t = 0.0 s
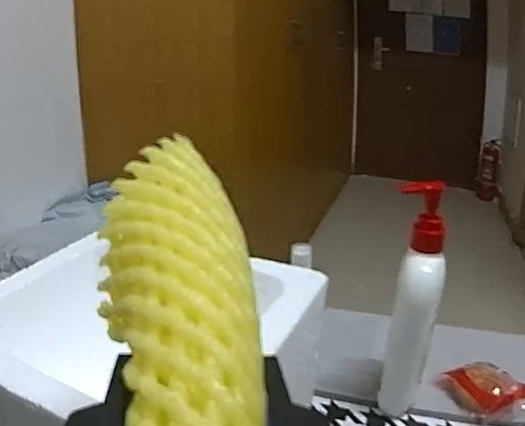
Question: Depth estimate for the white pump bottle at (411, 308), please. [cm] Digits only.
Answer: 36

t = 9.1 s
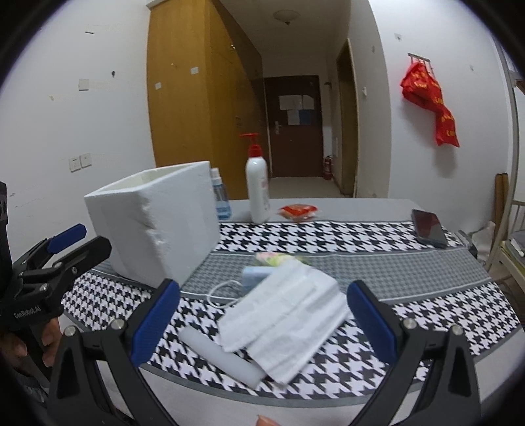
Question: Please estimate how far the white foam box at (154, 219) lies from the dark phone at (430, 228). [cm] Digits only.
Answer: 52

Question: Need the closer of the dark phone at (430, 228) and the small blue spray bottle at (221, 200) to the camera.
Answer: dark phone

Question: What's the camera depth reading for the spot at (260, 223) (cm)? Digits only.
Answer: 46

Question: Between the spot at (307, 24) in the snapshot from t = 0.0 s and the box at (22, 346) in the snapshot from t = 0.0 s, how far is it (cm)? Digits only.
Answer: 220

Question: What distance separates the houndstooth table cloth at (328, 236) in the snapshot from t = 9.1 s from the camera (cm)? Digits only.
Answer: 38

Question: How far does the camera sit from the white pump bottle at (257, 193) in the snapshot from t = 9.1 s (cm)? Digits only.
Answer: 43

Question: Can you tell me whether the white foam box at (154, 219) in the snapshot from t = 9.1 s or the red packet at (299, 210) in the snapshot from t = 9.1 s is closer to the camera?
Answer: white foam box

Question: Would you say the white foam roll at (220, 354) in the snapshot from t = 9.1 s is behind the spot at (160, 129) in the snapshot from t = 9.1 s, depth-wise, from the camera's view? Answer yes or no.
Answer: No

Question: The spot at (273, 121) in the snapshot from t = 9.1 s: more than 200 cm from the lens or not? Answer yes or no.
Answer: Yes

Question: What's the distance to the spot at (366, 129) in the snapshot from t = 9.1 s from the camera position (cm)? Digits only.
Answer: 152

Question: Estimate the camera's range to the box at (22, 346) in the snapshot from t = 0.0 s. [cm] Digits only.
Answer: 27

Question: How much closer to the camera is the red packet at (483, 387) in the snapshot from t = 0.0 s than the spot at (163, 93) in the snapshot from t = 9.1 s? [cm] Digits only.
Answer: 86

